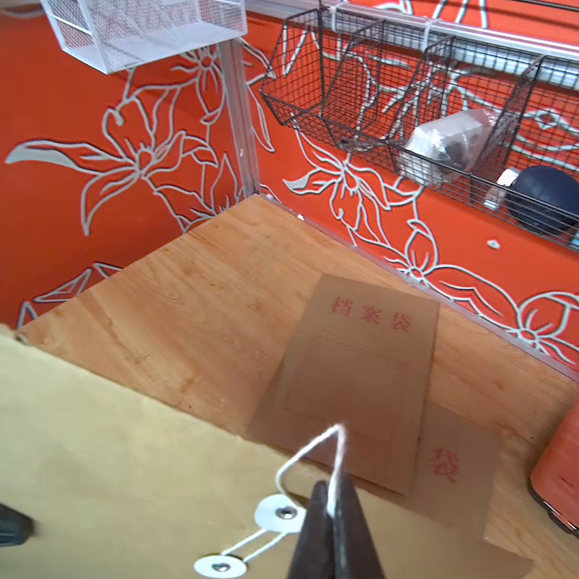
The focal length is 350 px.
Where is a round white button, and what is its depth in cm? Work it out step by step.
Pixel: (217, 567)
Endpoints: (193, 566), (246, 566)
Size in pixels = 246 - 193 = 53 px
True size: about 2.5 cm
Depth = focal length * true size / size in pixels = 350 * 2.5 / 53 = 16.5 cm
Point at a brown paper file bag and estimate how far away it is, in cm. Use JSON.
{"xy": [139, 487], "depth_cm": 12.9}
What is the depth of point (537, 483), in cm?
42.8
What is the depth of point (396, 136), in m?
0.590
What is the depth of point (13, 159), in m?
0.553
